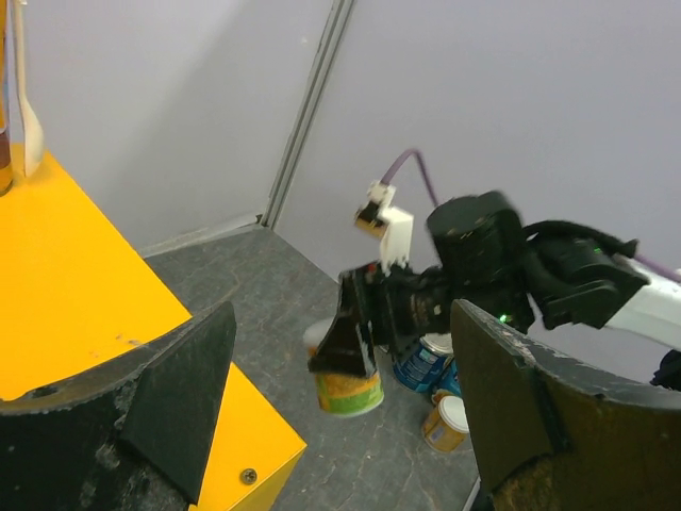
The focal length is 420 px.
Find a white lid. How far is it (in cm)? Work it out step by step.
Pixel: (452, 412)
Edges: (449, 397), (455, 429)
Apparent size = √((455 - 449)² + (429 - 397)²) = 33 px
Real size ≈ 5.4 cm
Distance from the camera = focal length · real size / apparent size = 420 · 5.4 / 33 = 68.7 cm
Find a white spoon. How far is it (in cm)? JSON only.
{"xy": [34, 137], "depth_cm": 28.7}
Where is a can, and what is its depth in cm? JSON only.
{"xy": [421, 367], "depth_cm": 76.2}
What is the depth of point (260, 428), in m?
0.221
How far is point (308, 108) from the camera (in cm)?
94.3
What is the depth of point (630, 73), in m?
0.633
